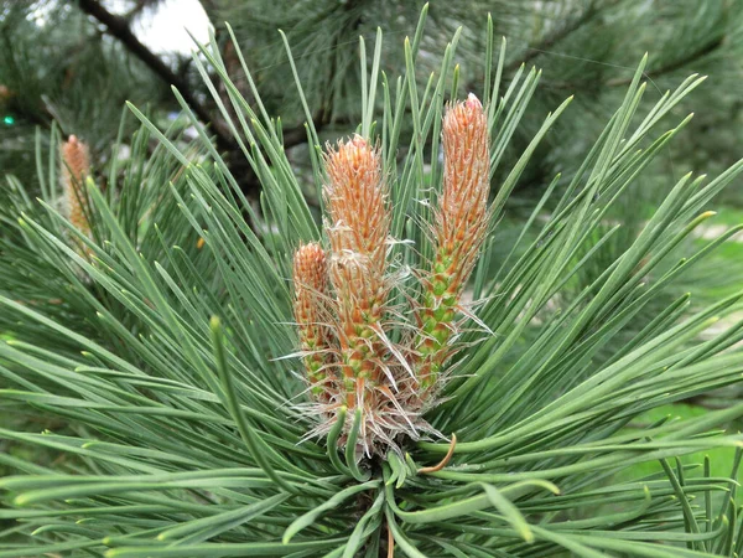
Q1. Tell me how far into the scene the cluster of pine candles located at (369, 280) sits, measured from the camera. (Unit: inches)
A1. About 9.8 inches from the camera.

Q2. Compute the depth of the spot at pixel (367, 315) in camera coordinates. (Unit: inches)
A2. It's about 9.9 inches away.

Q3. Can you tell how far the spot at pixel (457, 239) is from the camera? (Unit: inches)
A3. 10.1 inches.

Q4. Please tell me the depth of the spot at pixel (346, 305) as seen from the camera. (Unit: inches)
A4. I'd say 9.9 inches.

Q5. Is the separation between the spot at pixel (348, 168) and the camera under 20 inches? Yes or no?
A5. Yes.

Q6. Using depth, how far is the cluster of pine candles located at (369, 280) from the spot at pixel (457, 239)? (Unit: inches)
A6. It's about 1.1 inches.

